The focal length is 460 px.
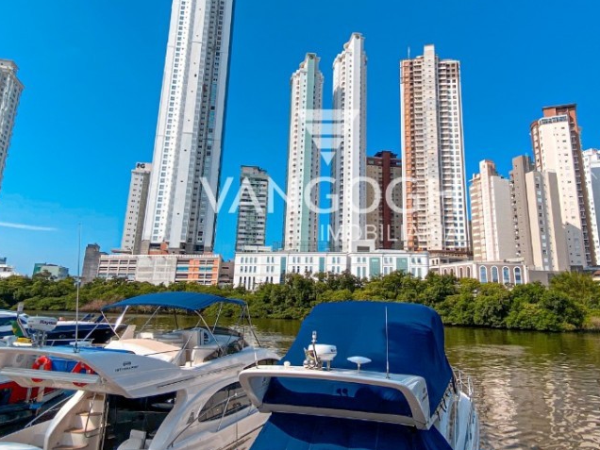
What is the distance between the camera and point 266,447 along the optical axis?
508 cm

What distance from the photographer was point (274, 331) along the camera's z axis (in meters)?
40.1

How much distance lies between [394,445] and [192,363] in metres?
5.32

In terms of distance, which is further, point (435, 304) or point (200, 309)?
point (435, 304)

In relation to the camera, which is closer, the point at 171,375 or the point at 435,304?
the point at 171,375

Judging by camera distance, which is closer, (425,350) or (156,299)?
(425,350)

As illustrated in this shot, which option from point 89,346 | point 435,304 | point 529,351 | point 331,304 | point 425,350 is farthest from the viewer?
point 435,304

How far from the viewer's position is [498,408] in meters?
14.4

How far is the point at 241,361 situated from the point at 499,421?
782 centimetres

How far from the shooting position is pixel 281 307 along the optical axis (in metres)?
57.7

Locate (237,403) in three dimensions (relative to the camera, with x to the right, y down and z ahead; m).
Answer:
(-1.10, 3.18, 8.91)

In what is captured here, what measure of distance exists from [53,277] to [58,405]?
74.8m

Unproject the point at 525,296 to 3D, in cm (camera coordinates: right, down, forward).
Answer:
(2343, 718, 4711)

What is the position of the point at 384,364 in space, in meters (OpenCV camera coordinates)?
(0.99, 1.57, 5.44)

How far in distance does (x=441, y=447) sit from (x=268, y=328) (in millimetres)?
38672

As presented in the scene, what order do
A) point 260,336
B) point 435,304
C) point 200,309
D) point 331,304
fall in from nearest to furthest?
point 331,304 → point 200,309 → point 260,336 → point 435,304

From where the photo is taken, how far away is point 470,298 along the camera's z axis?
49701mm

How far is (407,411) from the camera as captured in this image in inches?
183

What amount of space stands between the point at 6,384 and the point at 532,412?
14526mm

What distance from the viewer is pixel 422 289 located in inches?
2124

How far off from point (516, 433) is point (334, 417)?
30.0 feet

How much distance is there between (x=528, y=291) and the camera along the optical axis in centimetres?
4792

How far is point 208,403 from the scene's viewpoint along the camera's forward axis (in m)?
7.91
